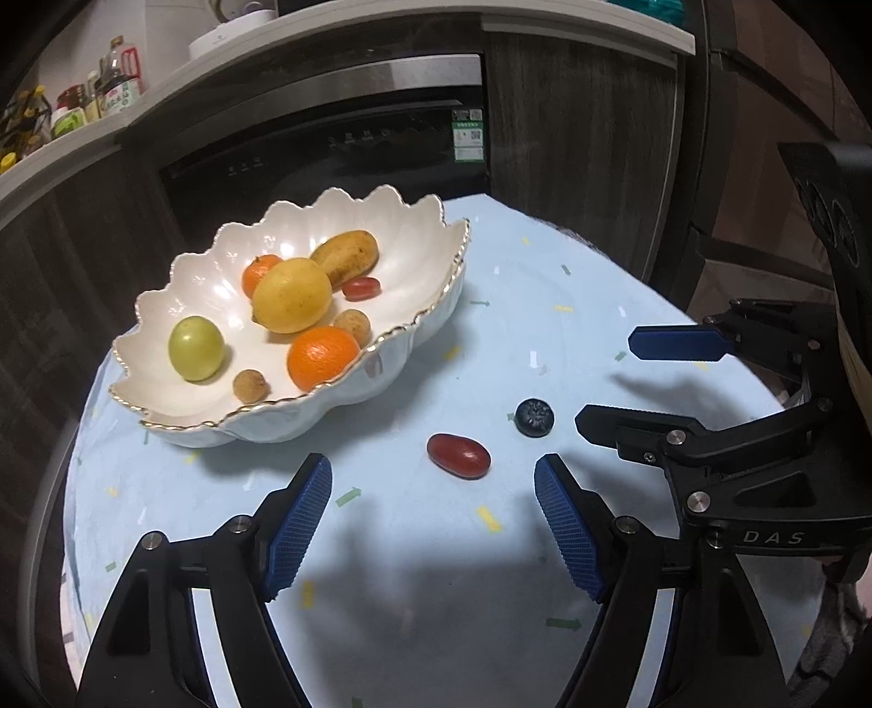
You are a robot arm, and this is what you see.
Were this image turned on its side clockwise, would the mango be shown below or above the blueberry?
above
Of two statements, 'the lemon is left of the centre' and 'the lemon is right of the centre', which is true, the first or the second?
the first
Someone says the red tomato at <458, 456> is farther from the camera than the mango. Are they right?
no
If a scanner bar swept this photo starting at its right side, which would it pass over later, the mango or the blueberry?
the mango
Nudging the lemon so it sits further from the image's vertical centre line means moving it which way, right or left?
left
